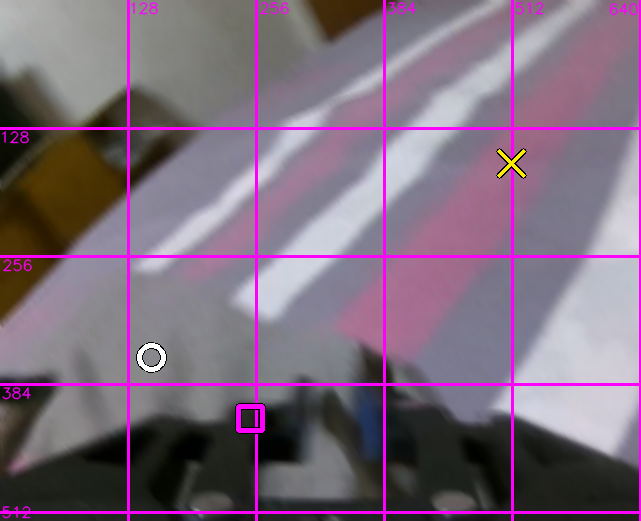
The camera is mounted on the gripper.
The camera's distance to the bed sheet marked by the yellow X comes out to twenty-four centimetres.
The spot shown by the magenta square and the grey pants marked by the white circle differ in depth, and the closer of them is the spot shown by the magenta square.
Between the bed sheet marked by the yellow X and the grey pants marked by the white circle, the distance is twenty-six centimetres.
